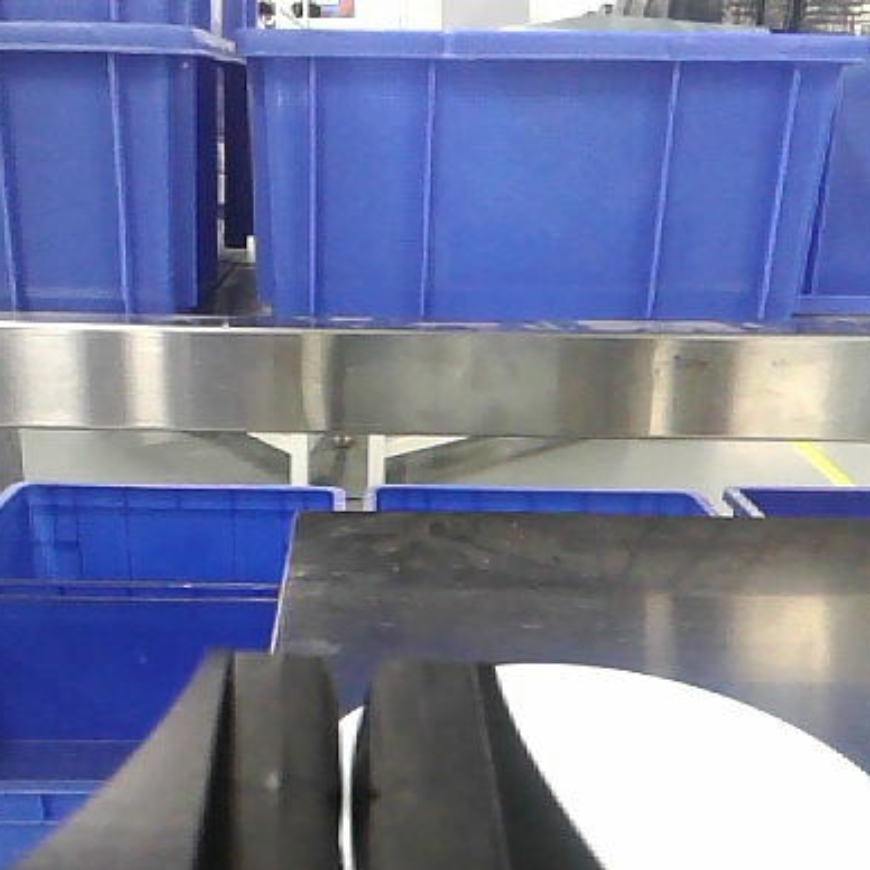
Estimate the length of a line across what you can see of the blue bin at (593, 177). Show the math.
Physical size ≈ 32.5 cm
Edge pixels: (256, 177), (819, 177)
Apparent size = 819 - 256 = 563 px
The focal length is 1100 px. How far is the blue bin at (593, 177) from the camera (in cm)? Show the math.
Distance from the camera = focal length · physical size / apparent size = 1100 · 32.5 / 563 = 63.5 cm
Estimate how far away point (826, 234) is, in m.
0.745
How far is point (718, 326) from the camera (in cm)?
63.6
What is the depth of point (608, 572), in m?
0.560
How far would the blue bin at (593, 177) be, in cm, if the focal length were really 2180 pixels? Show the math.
Distance from the camera = focal length · physical size / apparent size = 2180 · 32.5 / 563 = 125.8 cm
